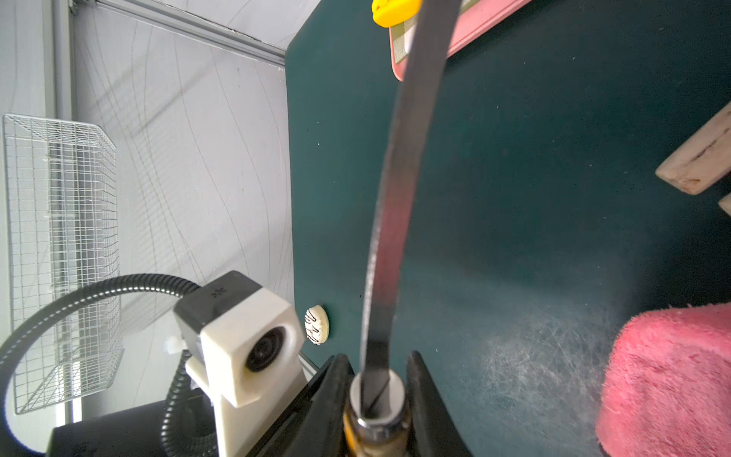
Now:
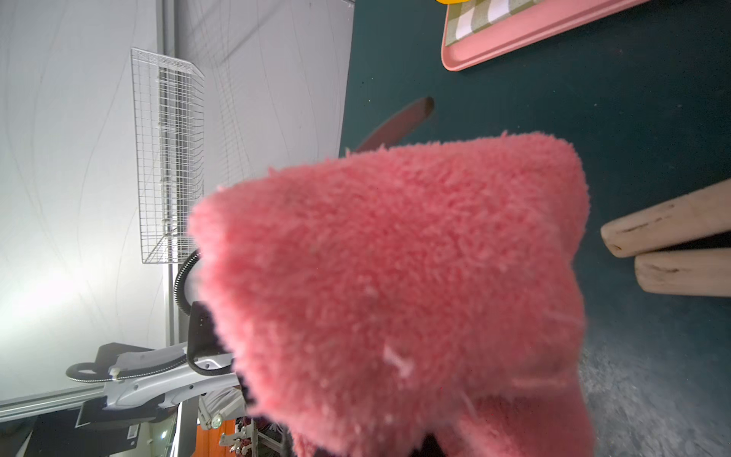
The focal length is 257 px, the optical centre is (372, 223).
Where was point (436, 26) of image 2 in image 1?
[379, 54]
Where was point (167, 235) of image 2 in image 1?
[62, 363]
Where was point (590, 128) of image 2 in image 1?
[584, 82]
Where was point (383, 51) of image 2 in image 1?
[325, 95]
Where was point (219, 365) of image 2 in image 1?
out of view
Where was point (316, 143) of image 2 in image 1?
[264, 204]
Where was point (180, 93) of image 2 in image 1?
[81, 170]
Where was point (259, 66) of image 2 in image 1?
[187, 132]
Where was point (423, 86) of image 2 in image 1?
[378, 110]
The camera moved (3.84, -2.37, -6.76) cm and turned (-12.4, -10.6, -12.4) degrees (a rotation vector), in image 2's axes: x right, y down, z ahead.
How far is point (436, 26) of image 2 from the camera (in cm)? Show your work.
Same point in image 1: (379, 54)
Lens distortion: small, but non-square pixels can throw off triangulation
Depth by eye: about 37.8 cm
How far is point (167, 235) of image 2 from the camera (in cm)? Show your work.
Same point in image 1: (62, 363)
Lens distortion: small, but non-square pixels can throw off triangulation
Depth by eye: about 63.1 cm
